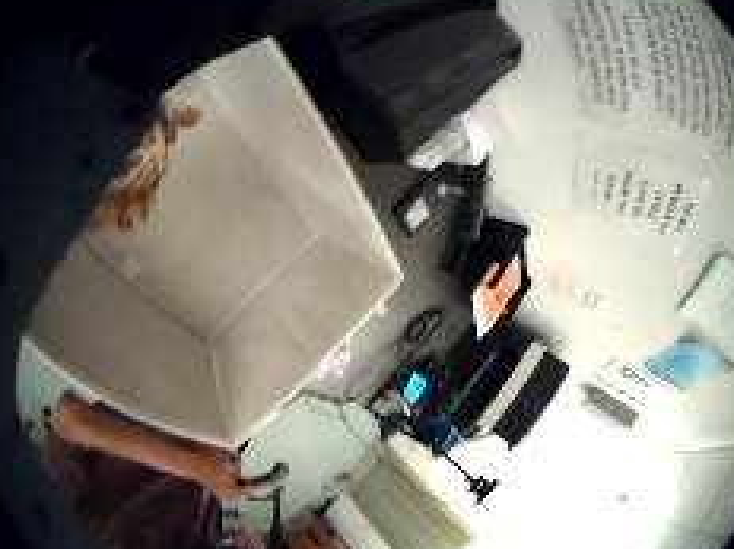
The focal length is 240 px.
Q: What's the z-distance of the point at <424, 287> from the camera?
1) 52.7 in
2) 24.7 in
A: 2
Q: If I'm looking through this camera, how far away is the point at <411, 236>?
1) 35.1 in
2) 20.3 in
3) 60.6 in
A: 2
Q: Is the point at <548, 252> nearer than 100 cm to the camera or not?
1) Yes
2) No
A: 1
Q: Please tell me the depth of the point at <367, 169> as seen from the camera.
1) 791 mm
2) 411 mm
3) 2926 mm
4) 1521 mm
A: 2
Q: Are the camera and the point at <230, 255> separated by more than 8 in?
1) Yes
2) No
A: 1
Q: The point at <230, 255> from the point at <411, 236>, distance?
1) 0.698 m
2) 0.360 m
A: 2
